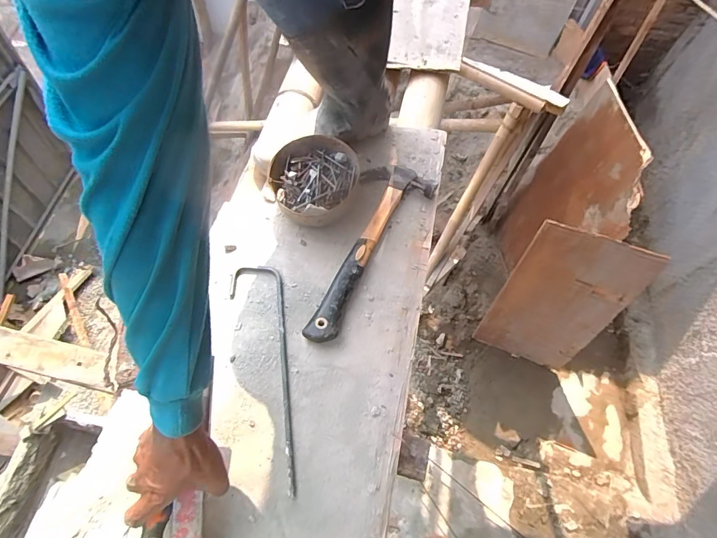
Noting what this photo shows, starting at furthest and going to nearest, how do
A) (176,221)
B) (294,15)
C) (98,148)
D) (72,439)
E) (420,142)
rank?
(72,439), (420,142), (294,15), (176,221), (98,148)

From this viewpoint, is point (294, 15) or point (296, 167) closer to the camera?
point (294, 15)

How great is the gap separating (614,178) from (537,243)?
52.0cm

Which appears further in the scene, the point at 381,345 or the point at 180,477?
the point at 381,345

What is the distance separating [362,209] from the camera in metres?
0.698

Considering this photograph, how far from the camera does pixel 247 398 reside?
54.0cm

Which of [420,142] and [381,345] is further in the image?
[420,142]

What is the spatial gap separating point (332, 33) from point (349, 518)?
1.961ft

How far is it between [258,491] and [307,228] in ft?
1.236

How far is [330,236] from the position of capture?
2.195 feet

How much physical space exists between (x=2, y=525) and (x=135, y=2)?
8.705ft

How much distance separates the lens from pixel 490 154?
2185 mm

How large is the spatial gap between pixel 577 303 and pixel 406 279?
2.163 meters

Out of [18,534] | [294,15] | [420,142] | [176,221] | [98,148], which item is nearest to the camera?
[98,148]

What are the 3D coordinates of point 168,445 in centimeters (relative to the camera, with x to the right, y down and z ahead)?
(-17.7, 16.5, 37.8)

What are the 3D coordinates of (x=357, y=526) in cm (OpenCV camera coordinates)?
(-0.2, 30.0, 48.8)

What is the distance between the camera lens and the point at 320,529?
0.481 m

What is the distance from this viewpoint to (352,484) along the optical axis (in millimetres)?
509

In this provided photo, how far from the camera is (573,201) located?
2.519 metres

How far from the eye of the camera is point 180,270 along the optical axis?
0.288 meters

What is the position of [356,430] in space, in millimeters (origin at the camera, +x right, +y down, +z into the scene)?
(-3, 210, 542)

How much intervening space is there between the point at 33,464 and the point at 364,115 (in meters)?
2.516

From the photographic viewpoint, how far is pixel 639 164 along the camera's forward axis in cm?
214.7
